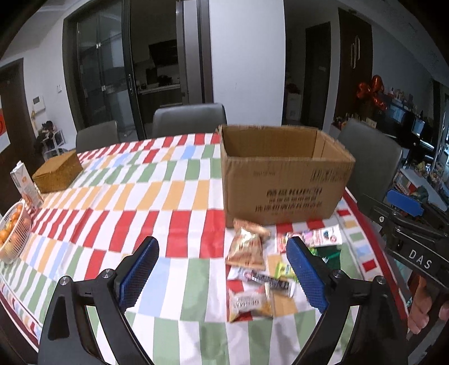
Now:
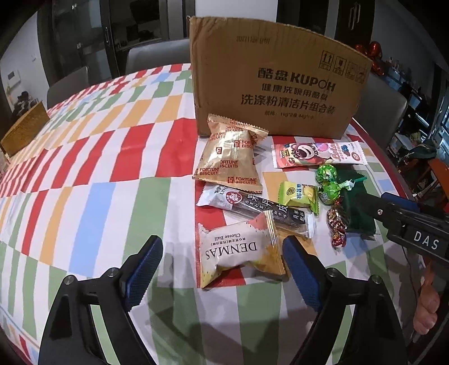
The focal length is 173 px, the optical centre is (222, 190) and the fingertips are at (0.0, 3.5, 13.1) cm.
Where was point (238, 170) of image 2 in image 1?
[251, 258]
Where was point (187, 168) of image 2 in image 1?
[220, 252]
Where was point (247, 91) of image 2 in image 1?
[259, 204]
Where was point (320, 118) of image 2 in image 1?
[311, 210]
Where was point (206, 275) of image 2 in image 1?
[233, 315]
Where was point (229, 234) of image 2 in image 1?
[245, 296]
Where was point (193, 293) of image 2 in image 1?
[225, 325]
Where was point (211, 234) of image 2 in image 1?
[236, 295]
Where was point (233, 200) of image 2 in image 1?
[248, 277]
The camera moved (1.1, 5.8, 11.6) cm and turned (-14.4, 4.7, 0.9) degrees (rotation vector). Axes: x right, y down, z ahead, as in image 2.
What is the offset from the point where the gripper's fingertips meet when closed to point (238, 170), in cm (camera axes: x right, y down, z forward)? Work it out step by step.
In image 1: (251, 258)
Lens distortion: too large to triangulate
Depth ~ 15.9 cm
Right of the camera = (x - centre x) * depth / focal length = (238 - 222) * 15.9 / 173 = 1.5 cm
Down from the camera = (y - centre y) * depth / focal length = (170 - 190) * 15.9 / 173 = -1.8 cm
From the fingertips = (right, down, depth) - fingertips = (1.5, -1.8, 15.9) - (0.0, 3.5, 13.1) = (1.5, -5.3, 2.8) cm
Between the fingers? no
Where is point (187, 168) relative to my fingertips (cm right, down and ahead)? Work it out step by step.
In image 1: (220, 252)
Lens distortion: too large to triangulate
Depth ~ 18.4 cm
Right of the camera = (x - centre x) * depth / focal length = (187 - 222) * 18.4 / 173 = -3.7 cm
Down from the camera = (y - centre y) * depth / focal length = (168 - 190) * 18.4 / 173 = -2.3 cm
From the fingertips = (right, down, depth) - fingertips = (-3.7, -2.3, 18.4) - (0.0, 3.5, 13.1) = (-3.7, -5.8, 5.3) cm
Between the fingers? no
